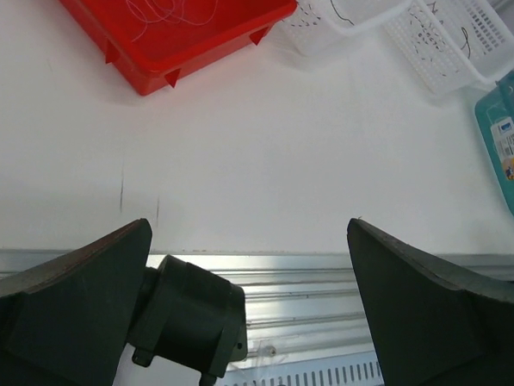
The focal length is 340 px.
| the red tray near (158, 24) camera distance | 0.480 m |
| the red tray near (158, 24) horizontal offset from tool tip | Left by 0.114 m |
